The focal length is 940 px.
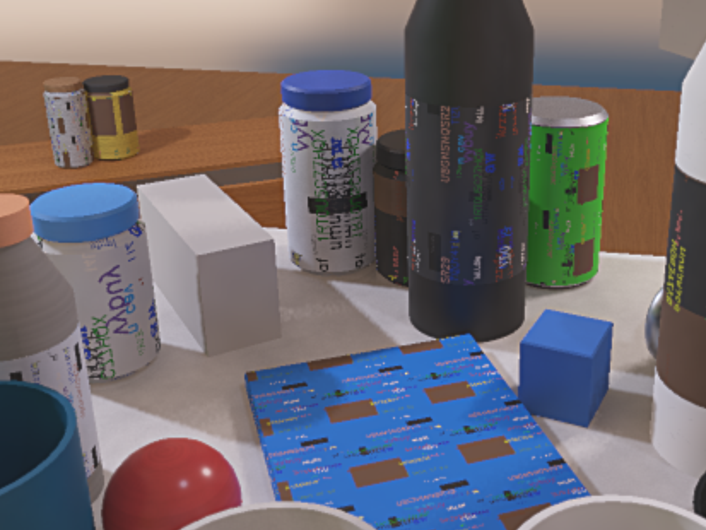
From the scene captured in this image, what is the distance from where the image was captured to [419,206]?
0.557 metres

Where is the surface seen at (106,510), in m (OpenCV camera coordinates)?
(-0.097, 0.097, 0.394)

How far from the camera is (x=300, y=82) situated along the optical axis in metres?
0.635

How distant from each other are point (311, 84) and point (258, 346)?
0.178m

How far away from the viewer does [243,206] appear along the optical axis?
163.2cm

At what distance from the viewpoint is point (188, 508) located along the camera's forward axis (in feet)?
1.261

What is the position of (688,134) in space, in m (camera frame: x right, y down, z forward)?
(0.148, -0.058, 0.399)

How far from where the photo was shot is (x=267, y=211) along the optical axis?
1649mm

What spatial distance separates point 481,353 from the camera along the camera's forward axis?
547mm

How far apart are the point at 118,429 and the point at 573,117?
0.329 metres

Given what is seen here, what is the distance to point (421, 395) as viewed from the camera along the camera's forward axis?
20.06 inches

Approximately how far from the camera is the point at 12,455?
1.356 feet

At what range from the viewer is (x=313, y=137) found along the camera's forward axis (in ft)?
2.054

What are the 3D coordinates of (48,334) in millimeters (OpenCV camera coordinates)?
(-128, 29, 416)
